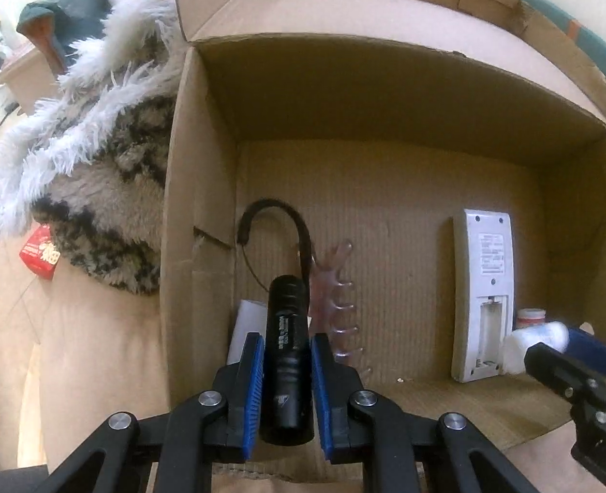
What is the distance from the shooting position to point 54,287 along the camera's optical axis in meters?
0.204

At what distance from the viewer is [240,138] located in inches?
7.74

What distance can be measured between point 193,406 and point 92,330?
0.184 metres

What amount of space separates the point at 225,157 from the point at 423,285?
15.4 centimetres

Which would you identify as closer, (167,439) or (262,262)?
(167,439)

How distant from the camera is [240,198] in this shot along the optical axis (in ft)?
0.648

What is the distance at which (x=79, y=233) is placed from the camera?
18.0 centimetres

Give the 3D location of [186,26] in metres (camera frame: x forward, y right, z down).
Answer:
(0.100, -0.050, -0.101)

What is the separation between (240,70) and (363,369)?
7.43 inches

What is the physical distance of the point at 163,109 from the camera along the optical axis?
160 millimetres

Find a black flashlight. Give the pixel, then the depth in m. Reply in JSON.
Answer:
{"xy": [288, 360], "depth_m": 0.099}

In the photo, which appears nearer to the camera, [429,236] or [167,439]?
[167,439]

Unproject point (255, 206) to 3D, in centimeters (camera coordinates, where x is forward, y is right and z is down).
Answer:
(19.7, -3.2, -2.7)

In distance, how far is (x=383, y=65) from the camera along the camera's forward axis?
11.9 cm

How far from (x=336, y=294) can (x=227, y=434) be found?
0.133m

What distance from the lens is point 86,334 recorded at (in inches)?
7.27

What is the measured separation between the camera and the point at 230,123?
0.171 meters

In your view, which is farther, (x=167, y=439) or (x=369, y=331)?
(x=369, y=331)
